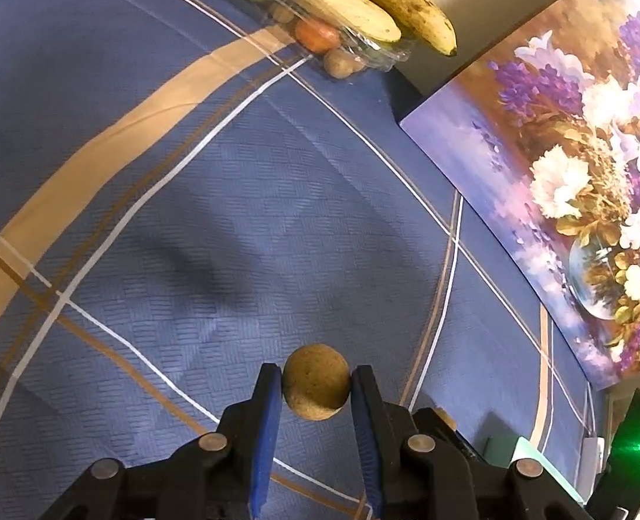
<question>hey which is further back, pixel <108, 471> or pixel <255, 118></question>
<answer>pixel <255, 118></answer>
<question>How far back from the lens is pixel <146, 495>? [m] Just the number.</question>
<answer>0.058</answer>
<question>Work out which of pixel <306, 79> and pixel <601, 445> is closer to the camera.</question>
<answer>pixel <306, 79></answer>
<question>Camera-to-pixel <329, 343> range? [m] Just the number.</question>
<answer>0.197</answer>
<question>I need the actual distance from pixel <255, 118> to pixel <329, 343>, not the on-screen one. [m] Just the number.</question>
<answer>0.147</answer>
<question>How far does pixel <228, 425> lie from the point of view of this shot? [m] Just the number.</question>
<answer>0.083</answer>
